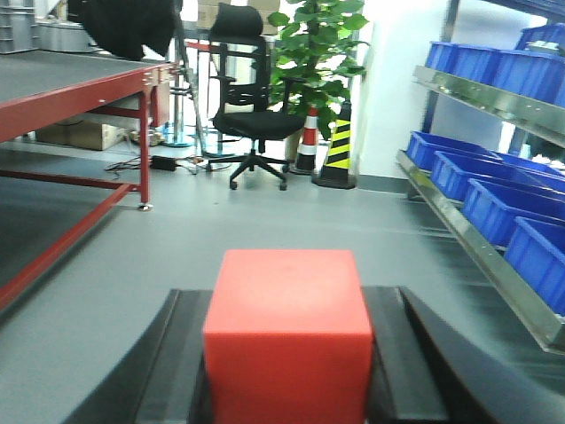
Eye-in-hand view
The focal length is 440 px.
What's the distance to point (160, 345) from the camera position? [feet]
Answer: 0.3 ft
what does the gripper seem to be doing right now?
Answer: holding or carrying a red block-like object
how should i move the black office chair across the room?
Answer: roll it gently on its casters
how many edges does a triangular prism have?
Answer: nine
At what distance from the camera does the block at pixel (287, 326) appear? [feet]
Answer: 0.3 ft
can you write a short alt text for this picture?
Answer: a gripper's view of a workshop-like room with a black office chair, a leafy plant and blue bins on metal shelves.
